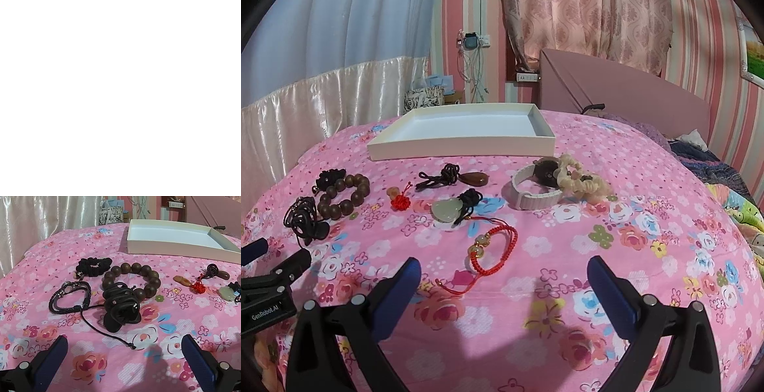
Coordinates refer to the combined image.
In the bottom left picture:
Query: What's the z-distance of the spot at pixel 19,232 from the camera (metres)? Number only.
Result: 0.332
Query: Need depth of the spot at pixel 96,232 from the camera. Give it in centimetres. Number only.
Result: 42.8
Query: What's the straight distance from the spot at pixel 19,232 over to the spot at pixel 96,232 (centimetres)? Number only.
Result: 27.0
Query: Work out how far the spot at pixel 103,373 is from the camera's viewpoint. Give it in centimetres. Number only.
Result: 12.1
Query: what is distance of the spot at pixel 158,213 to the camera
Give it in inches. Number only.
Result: 47.8
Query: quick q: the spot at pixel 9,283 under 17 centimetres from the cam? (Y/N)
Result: N
